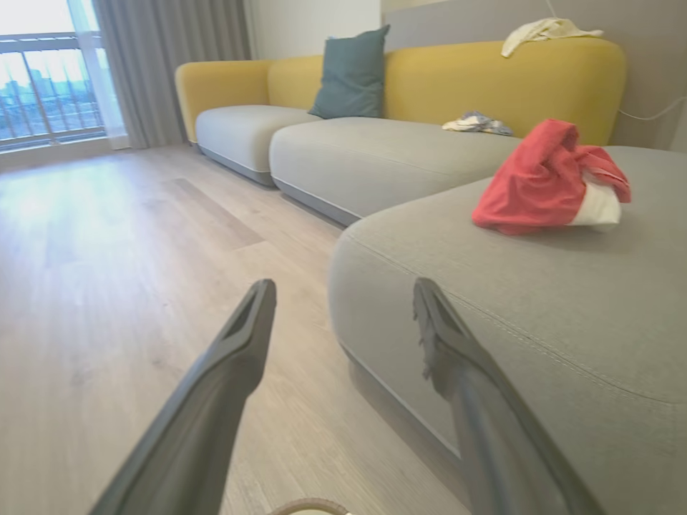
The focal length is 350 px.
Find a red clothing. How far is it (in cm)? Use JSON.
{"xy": [537, 183], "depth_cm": 47.5}
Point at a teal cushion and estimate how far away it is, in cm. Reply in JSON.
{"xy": [350, 76], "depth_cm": 176.1}
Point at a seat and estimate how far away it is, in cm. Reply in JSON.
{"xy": [615, 322], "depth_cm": 35.0}
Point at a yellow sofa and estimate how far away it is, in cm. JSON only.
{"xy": [507, 79], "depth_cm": 127.0}
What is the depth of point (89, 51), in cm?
265.5
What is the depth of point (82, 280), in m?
1.144
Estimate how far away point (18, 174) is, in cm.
241.3
